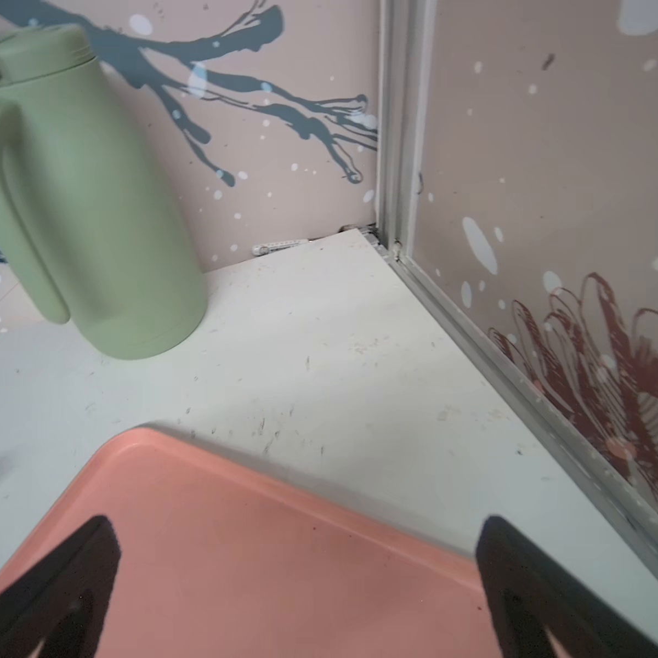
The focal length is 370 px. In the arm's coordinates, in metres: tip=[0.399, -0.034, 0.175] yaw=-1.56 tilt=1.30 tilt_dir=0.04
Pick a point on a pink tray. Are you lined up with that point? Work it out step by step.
Pink tray: pixel (256, 569)
Going straight down, the gripper lands: below the image
Gap right in the image ≈ -0.042 m
Gap up in the image ≈ 0.041 m
Image right, in the arm's axes = (cos(yaw), sin(yaw)) = (cos(-1.56), sin(-1.56)) = (0.011, -1.000)
Image up, in the arm's axes = (-sin(yaw), cos(yaw)) = (1.000, 0.011)
Move = gap right * image right + gap up * image up = -0.042 * (0.011, -1.000) + 0.041 * (1.000, 0.011) = (0.041, 0.042) m
New position = tip + move = (0.399, -0.034) + (0.041, 0.042) = (0.440, 0.008) m
Length of the move = sqrt(0.041^2 + 0.042^2) = 0.059 m
Lined up (within 0.02 m)? 0.059 >= 0.02, so no
